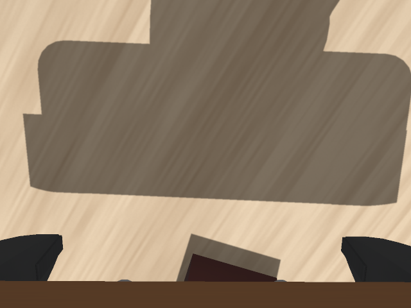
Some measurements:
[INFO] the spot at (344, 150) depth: 15.7 cm
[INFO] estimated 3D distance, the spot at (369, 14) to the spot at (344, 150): 5.3 cm
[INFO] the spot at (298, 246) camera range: 16.9 cm
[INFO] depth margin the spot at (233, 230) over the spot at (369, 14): 2.5 cm
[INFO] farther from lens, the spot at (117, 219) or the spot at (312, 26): The spot at (117, 219)
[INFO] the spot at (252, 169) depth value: 16.2 cm
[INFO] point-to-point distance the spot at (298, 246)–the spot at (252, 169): 4.0 cm
